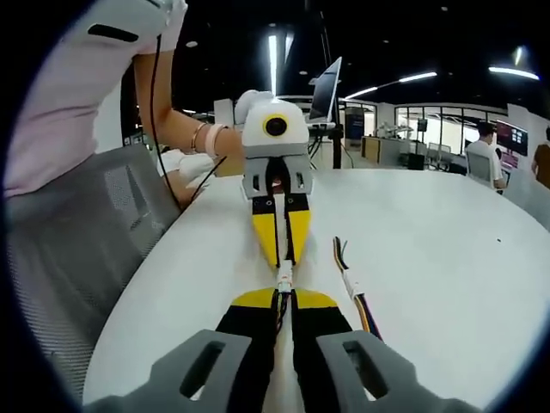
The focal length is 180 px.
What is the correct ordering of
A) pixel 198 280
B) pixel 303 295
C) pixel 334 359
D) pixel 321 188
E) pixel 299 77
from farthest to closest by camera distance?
pixel 299 77, pixel 321 188, pixel 198 280, pixel 303 295, pixel 334 359

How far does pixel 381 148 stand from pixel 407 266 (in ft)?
15.864

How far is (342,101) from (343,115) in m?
0.529

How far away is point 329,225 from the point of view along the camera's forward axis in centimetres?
26.1

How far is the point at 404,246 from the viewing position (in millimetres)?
197

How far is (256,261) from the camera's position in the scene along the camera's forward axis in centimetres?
19.8

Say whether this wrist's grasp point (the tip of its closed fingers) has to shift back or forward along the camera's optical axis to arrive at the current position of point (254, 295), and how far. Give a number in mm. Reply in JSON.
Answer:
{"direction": "back", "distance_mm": 30}

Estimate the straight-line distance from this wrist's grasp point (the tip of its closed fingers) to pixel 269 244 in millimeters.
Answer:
43

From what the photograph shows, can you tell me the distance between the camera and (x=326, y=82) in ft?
1.842

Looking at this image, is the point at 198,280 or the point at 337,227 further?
the point at 337,227

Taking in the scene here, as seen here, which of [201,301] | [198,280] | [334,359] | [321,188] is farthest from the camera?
[321,188]

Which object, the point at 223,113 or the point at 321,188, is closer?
the point at 321,188

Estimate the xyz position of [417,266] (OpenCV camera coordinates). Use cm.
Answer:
(15.8, 6.6, 16.0)

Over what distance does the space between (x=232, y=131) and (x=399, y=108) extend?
6771 millimetres

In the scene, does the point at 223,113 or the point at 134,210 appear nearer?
the point at 134,210

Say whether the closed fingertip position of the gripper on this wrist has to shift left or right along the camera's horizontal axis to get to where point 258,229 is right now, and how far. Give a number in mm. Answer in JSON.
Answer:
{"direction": "left", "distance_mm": 31}

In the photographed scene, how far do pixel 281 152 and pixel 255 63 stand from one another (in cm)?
426.3

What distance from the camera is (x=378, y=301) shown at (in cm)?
13.2

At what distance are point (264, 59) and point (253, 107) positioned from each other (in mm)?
4127

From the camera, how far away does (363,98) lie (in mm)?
4636

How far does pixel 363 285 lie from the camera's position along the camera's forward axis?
153 millimetres

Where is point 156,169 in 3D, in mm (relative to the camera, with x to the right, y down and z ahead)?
(-242, -78, 291)

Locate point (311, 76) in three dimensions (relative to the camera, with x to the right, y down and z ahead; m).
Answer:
(0.827, -3.549, 3.840)

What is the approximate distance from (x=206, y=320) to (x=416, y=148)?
17.854 feet

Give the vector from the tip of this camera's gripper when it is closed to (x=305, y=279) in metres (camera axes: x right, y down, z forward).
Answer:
(0.014, 0.013, 0.042)

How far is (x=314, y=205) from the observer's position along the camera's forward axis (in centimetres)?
33.0

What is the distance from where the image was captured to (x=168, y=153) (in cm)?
81.9
